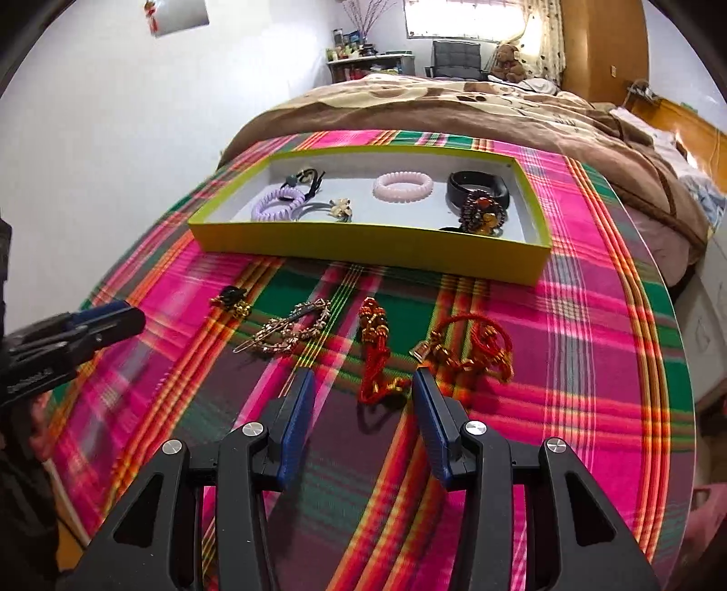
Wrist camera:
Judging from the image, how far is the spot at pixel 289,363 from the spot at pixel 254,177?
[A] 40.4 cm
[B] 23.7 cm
B
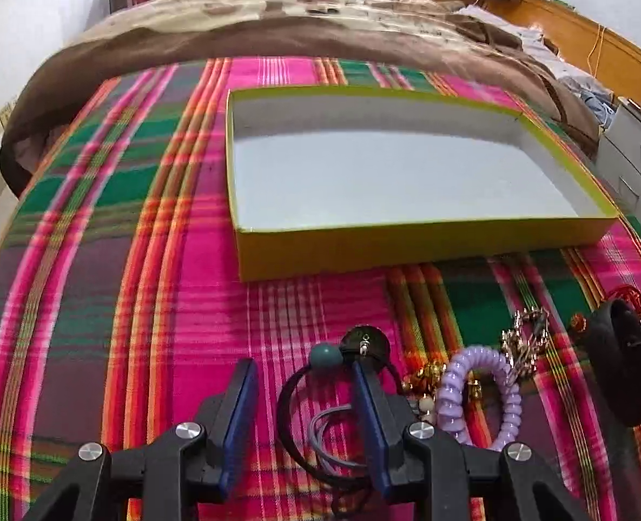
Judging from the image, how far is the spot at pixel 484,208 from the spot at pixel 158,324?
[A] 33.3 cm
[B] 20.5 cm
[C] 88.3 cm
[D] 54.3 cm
B
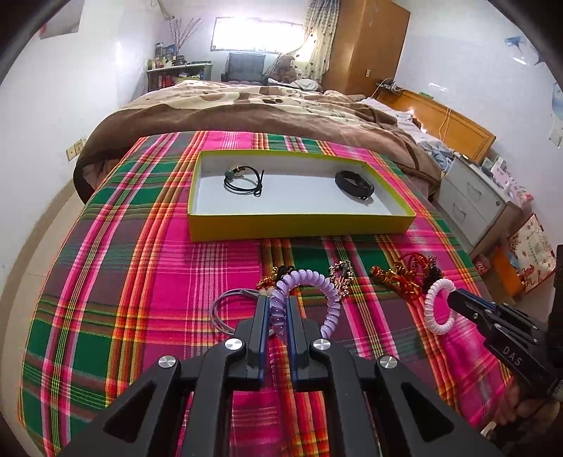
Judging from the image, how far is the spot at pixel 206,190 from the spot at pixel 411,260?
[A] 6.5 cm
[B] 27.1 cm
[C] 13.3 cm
B
